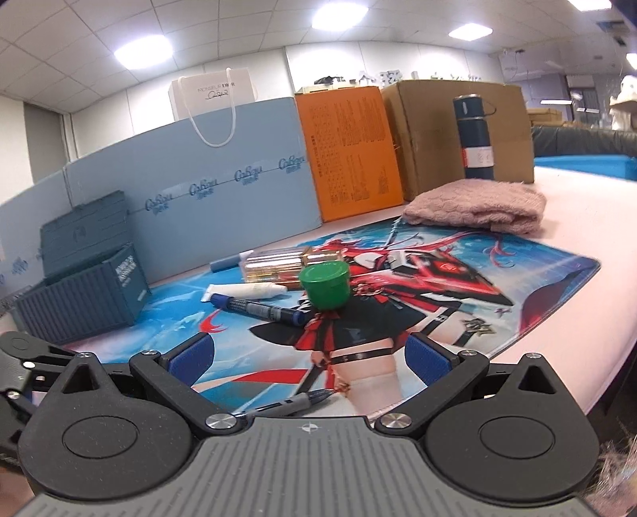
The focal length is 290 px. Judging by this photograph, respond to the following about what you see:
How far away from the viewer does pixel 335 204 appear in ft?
2.077

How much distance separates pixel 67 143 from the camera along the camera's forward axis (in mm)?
3009

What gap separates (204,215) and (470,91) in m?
0.655

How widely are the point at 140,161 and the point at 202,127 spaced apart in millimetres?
128

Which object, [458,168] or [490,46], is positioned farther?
[490,46]

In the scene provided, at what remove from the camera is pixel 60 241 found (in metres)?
0.395

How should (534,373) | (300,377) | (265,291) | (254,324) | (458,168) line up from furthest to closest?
(458,168) > (265,291) > (254,324) > (300,377) > (534,373)

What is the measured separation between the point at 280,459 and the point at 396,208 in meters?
0.641

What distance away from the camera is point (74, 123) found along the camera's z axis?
3049mm

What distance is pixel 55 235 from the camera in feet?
1.290

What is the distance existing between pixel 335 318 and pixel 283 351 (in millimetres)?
60

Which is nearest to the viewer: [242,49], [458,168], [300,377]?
[300,377]

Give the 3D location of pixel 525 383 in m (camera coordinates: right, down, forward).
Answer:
(0.066, 0.036, 0.066)

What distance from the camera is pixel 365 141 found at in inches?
23.77

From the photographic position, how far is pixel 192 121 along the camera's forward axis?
0.467 m

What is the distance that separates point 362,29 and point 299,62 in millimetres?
1075

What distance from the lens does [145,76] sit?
306.4 centimetres

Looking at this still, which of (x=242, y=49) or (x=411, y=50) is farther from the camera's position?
(x=411, y=50)

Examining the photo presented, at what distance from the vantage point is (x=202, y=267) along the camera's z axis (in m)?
0.530

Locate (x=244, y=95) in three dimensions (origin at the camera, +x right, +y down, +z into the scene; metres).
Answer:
(-0.124, -0.336, 0.513)

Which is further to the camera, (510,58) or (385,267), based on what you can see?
(510,58)

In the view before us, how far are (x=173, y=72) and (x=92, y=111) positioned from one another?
1.359 m

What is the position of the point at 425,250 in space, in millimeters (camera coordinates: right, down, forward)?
(154, -19, 367)
